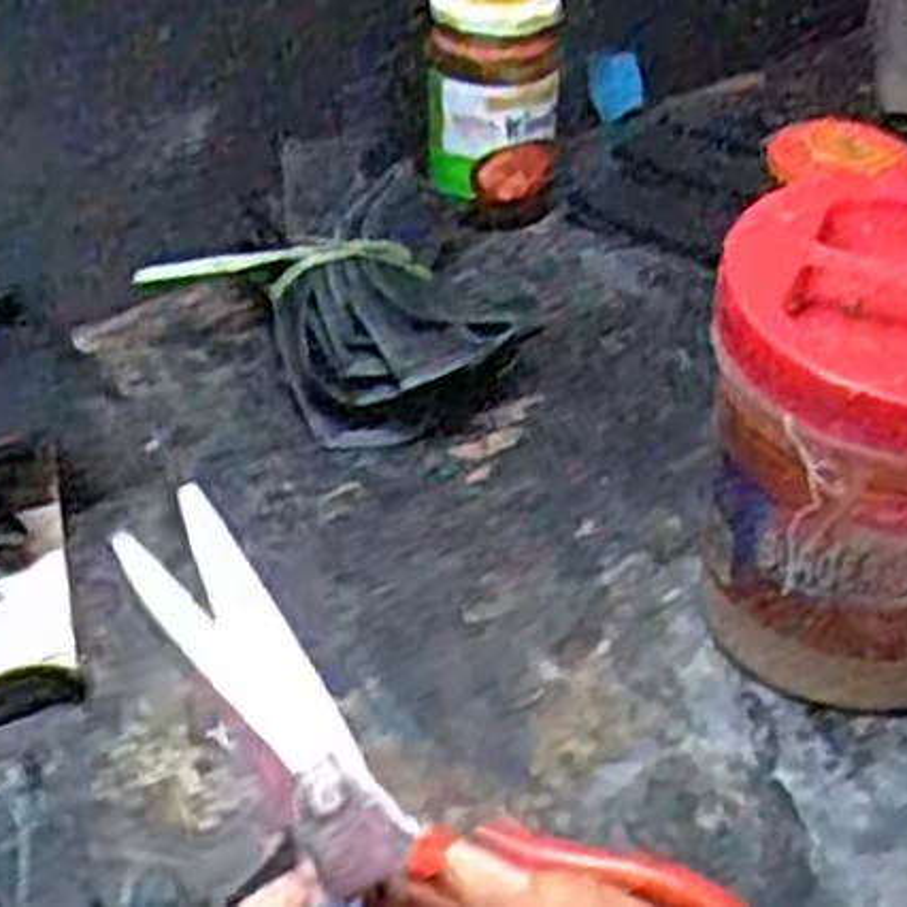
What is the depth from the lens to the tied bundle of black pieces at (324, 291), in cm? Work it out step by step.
Edge pixels: (135, 273), (528, 332)
Real size across the line of sight: about 16.7 cm
Size in pixels = sqrt((528 - 135)^2 + (332 - 273)^2) = 397 px
Focal length: about 1620 px
Distance = focal length * real size / size in pixels = 1620 * 16.7 / 397 = 68.1 cm
